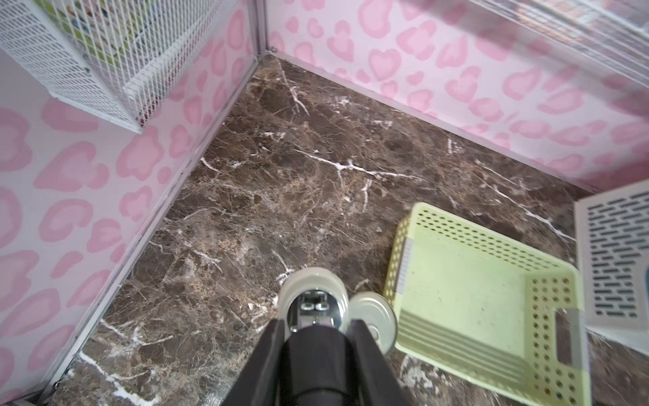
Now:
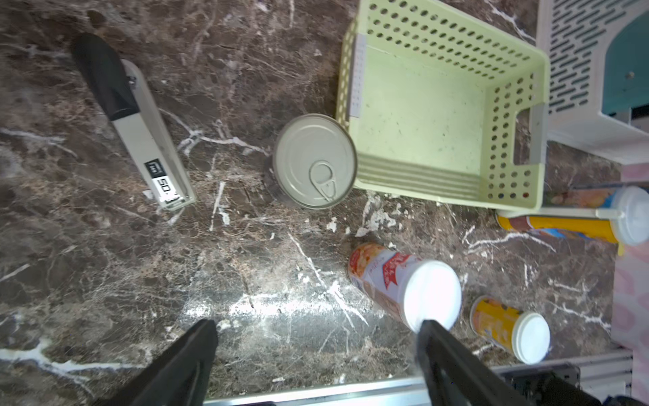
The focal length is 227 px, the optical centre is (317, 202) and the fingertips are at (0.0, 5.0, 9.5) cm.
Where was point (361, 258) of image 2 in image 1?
out of view
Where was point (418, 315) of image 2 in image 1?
out of view
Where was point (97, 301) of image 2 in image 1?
[196, 378]
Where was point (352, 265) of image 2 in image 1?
out of view
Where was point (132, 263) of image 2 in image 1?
[226, 354]
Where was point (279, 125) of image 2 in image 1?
[343, 275]
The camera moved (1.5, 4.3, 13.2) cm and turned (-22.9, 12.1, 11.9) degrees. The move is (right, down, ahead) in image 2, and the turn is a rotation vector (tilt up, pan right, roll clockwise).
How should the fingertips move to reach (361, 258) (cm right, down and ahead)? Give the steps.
Same point in image 1: out of view, so can't triangulate
Depth: about 28.4 cm
Right of the camera: about 5.5 cm
Down from the camera: about 6.6 cm
Offset = (right, down, depth) - fingertips = (5.5, 6.6, 28.4) - (0.0, 5.0, 9.5) = (5.5, 1.6, 18.9) cm
Is that point where the fingertips would close? no
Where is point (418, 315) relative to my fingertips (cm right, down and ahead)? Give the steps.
Same point in image 1: out of view, so can't triangulate
Depth: about 20.1 cm
Right of the camera: about 9.0 cm
Down from the camera: about 9.4 cm
Offset = (right, down, depth) - fingertips = (9.0, 9.4, 20.1) - (0.0, 5.0, 9.5) = (9.0, 4.4, 10.6) cm
Is that point where the fingertips would close? no
